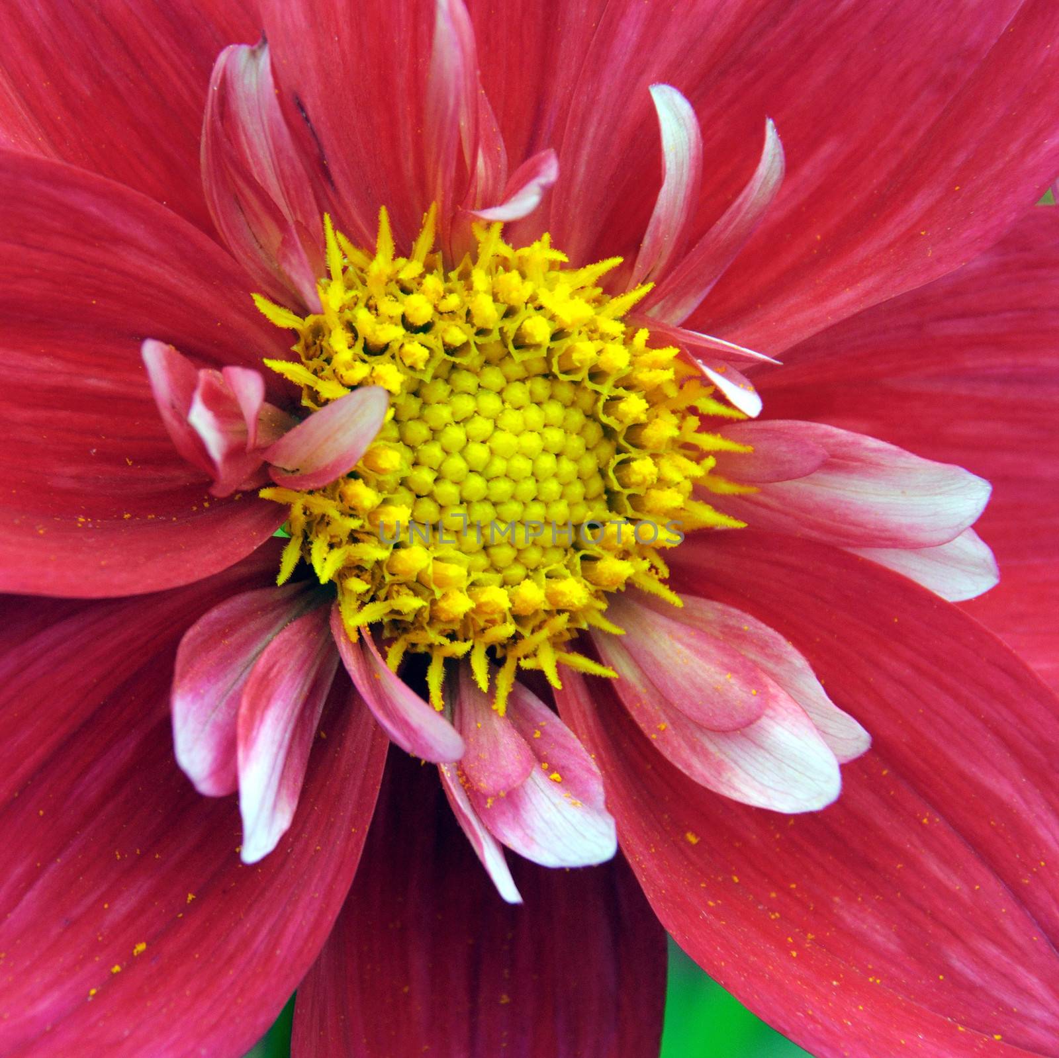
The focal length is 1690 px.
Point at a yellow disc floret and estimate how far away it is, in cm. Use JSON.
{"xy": [494, 451], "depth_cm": 7.5}
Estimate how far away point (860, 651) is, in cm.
7.7
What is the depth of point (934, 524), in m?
0.07
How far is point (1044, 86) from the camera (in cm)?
7.4
